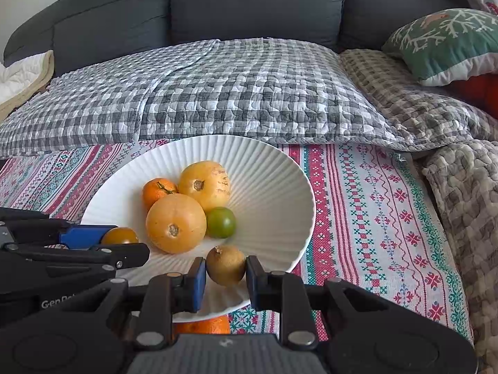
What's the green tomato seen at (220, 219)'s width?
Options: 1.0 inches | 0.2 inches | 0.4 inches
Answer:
1.0 inches
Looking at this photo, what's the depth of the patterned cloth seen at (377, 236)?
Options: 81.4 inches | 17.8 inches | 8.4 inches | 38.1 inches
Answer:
8.4 inches
